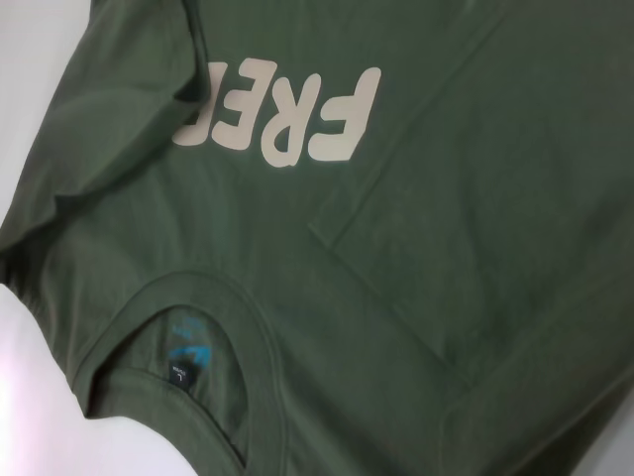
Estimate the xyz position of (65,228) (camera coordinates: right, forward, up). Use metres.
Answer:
(-0.190, 0.448, 0.009)

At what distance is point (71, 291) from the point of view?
1.402ft

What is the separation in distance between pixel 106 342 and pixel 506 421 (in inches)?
10.47

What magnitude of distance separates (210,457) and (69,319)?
176mm

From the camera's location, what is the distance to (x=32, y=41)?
1.944 ft

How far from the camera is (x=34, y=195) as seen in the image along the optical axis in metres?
0.458

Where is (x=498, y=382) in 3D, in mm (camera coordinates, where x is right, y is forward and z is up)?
(63, 218, -51)

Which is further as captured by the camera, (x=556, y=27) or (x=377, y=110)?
(x=377, y=110)

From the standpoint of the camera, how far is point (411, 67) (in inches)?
10.85

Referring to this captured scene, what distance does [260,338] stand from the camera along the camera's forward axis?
0.301 m

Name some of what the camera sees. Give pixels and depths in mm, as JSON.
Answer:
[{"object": "collar", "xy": [168, 297], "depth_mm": 353}]

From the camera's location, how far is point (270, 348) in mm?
295

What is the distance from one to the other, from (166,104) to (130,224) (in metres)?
0.082

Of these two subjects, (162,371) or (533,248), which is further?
(162,371)

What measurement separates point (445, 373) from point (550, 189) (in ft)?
0.261

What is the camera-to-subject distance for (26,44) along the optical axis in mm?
600

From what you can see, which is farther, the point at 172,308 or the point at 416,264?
the point at 172,308

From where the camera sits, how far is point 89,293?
41.2 centimetres
